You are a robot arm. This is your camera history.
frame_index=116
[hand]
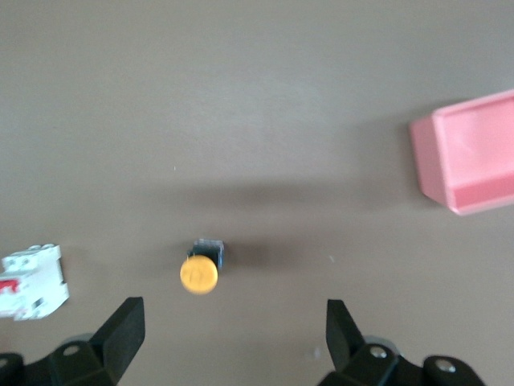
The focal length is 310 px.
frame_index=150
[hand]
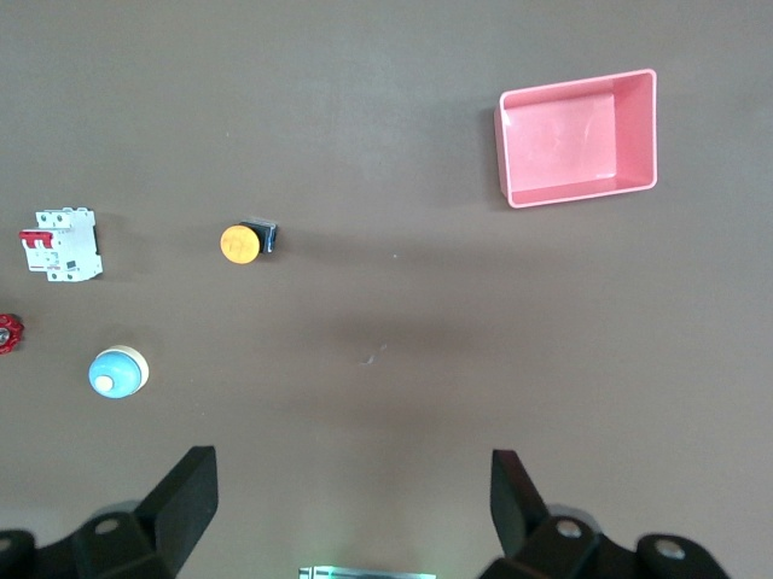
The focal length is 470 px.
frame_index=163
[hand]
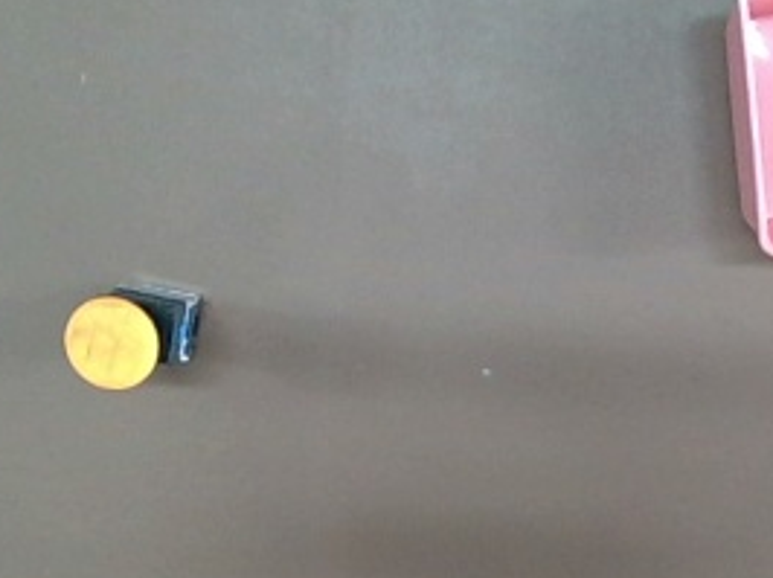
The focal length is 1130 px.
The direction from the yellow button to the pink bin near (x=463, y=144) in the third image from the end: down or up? up
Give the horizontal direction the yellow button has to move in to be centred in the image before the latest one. right
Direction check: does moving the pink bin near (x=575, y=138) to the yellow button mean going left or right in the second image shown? left
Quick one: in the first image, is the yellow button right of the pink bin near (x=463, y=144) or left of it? left
